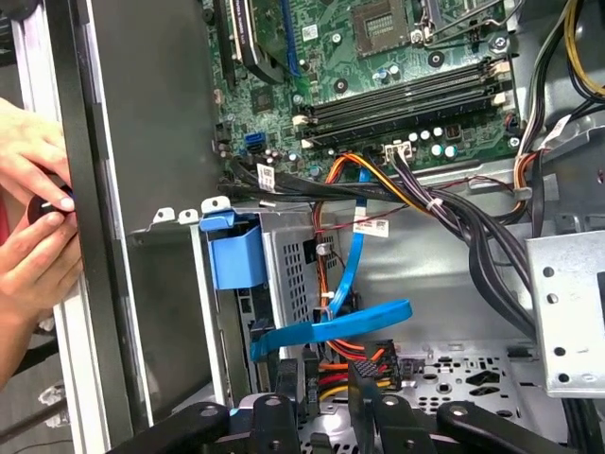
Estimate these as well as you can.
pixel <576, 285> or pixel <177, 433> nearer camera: pixel <177, 433>
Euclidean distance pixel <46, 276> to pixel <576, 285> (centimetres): 46
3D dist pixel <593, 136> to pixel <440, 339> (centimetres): 21
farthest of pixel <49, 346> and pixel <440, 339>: pixel <49, 346>
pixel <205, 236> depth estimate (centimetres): 21
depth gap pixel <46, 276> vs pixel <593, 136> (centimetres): 26
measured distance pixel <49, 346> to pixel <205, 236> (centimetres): 98
